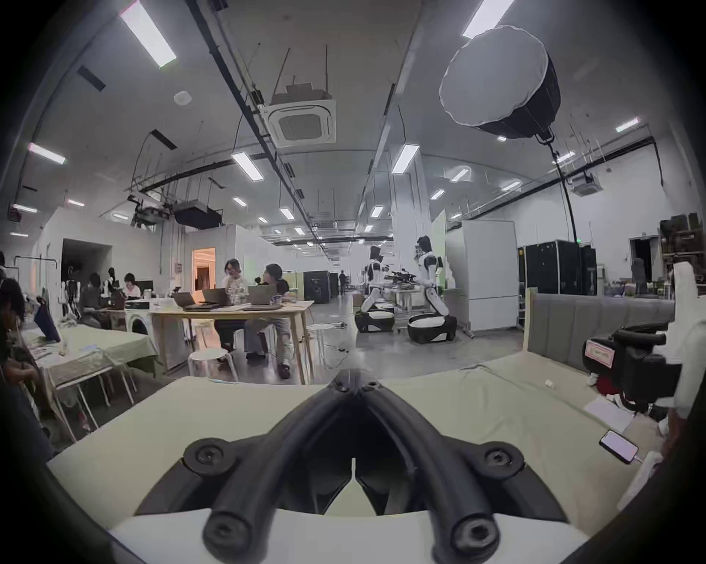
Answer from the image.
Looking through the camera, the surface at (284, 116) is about 2.15 meters away.
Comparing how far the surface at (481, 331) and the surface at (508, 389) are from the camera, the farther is the surface at (481, 331).
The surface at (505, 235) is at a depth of 2.71 meters.
